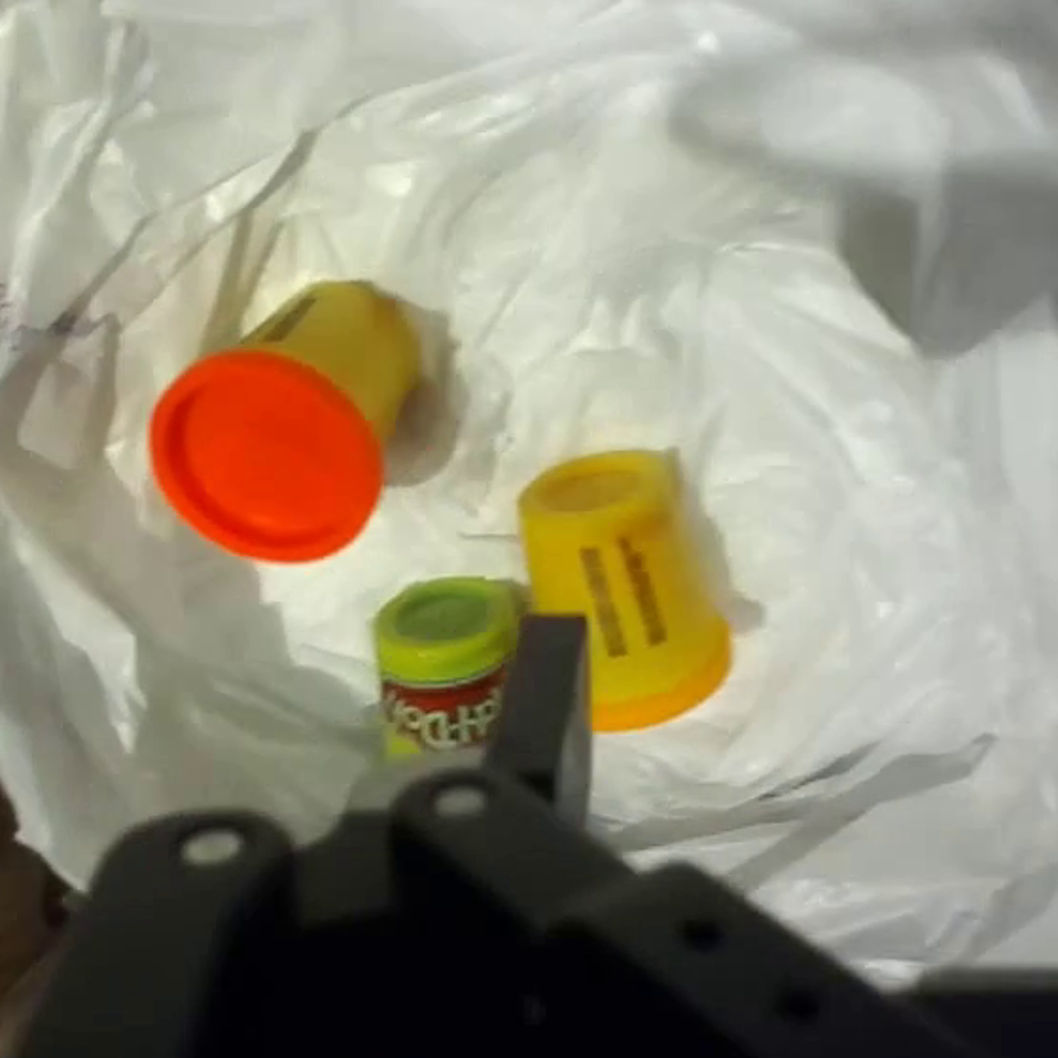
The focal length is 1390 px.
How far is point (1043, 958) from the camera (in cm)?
44.0
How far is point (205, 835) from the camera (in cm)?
10.7
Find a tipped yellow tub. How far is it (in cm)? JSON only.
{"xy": [623, 589], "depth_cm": 32.8}
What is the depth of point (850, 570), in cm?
35.6
